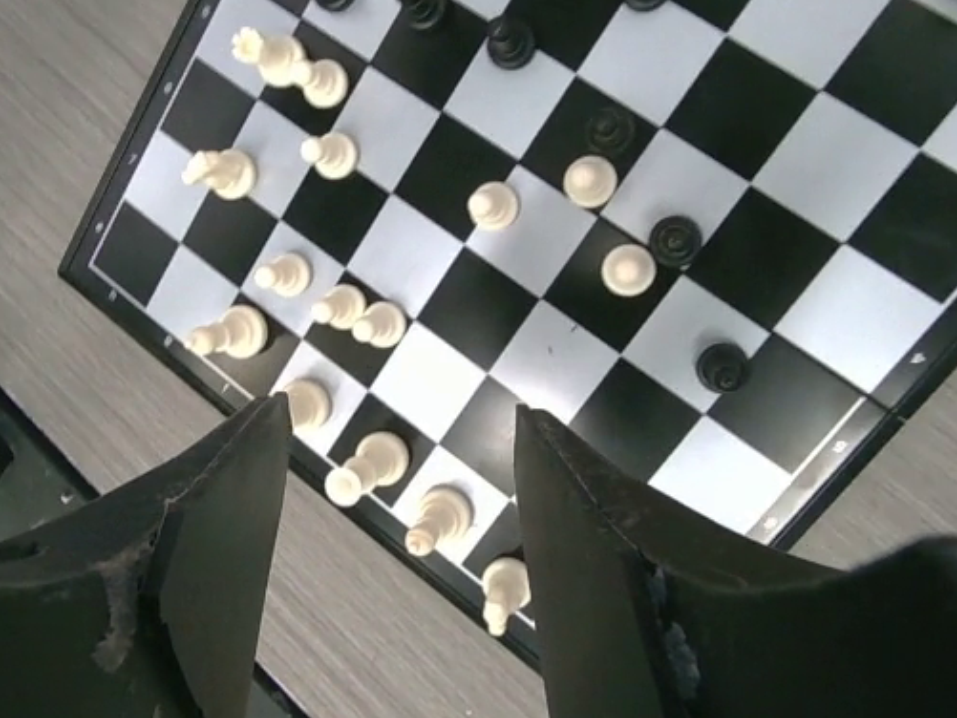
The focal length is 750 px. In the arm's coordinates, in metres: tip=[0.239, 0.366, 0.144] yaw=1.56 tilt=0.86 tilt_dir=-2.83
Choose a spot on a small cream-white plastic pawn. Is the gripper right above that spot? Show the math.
Small cream-white plastic pawn: pixel (444, 508)
Spot straight below the gripper: (513, 364)
Offset right in the image ≈ -0.021 m
Offset up in the image ≈ -0.049 m
Image right, in the arm's axes = (cos(yaw), sin(yaw)) = (cos(1.56), sin(1.56)) = (0.011, 1.000)
Image up, in the arm's axes = (-sin(yaw), cos(yaw)) = (-1.000, 0.011)
Move = offset right × image right + offset up × image up = -0.021 × (0.011, 1.000) + (-0.049) × (-1.000, 0.011) = (0.049, -0.022) m
New position = tip + move = (0.239, 0.366) + (0.049, -0.022) = (0.288, 0.344) m
Length of the move = √(0.049² + (-0.022)²) = 0.054 m
Lined up (within 0.02 m)? 0.054 ≥ 0.02, so no
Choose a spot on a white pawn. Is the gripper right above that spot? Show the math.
White pawn: pixel (377, 464)
Spot straight below the gripper: (513, 364)
Offset right in the image ≈ -0.045 m
Offset up in the image ≈ -0.035 m
Image right, in the arm's axes = (cos(yaw), sin(yaw)) = (cos(1.56), sin(1.56)) = (0.011, 1.000)
Image up, in the arm's axes = (-sin(yaw), cos(yaw)) = (-1.000, 0.011)
Move = offset right × image right + offset up × image up = -0.045 × (0.011, 1.000) + (-0.035) × (-1.000, 0.011) = (0.035, -0.045) m
New position = tip + move = (0.239, 0.366) + (0.035, -0.045) = (0.274, 0.321) m
Length of the move = √(0.035² + (-0.045)²) = 0.057 m
Lined up (within 0.02 m)? 0.057 ≥ 0.02, so no
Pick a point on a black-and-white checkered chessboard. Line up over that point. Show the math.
Black-and-white checkered chessboard: pixel (822, 102)
Spot straight below the gripper: (513, 364)
Offset right in the image ≈ 0.089 m
Offset up in the image ≈ 0.080 m
Image right, in the arm's axes = (cos(yaw), sin(yaw)) = (cos(1.56), sin(1.56)) = (0.011, 1.000)
Image up, in the arm's axes = (-sin(yaw), cos(yaw)) = (-1.000, 0.011)
Move = offset right × image right + offset up × image up = 0.089 × (0.011, 1.000) + 0.080 × (-1.000, 0.011) = (-0.079, 0.090) m
New position = tip + move = (0.239, 0.366) + (-0.079, 0.090) = (0.160, 0.456) m
Length of the move = √((-0.079)² + 0.090²) = 0.120 m
Lined up before the move (within 0.02 m)? 0.120 ≥ 0.02, so no
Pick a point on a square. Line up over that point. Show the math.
Square: pixel (721, 117)
Spot straight below the gripper: (513, 364)
Offset right in the image ≈ 0.062 m
Offset up in the image ≈ 0.078 m
Image right, in the arm's axes = (cos(yaw), sin(yaw)) = (cos(1.56), sin(1.56)) = (0.011, 1.000)
Image up, in the arm's axes = (-sin(yaw), cos(yaw)) = (-1.000, 0.011)
Move = offset right × image right + offset up × image up = 0.062 × (0.011, 1.000) + 0.078 × (-1.000, 0.011) = (-0.077, 0.063) m
New position = tip + move = (0.239, 0.366) + (-0.077, 0.063) = (0.162, 0.429) m
Length of the move = √((-0.077)² + 0.063²) = 0.099 m
Lined up before the move (within 0.02 m)? 0.099 ≥ 0.02, so no
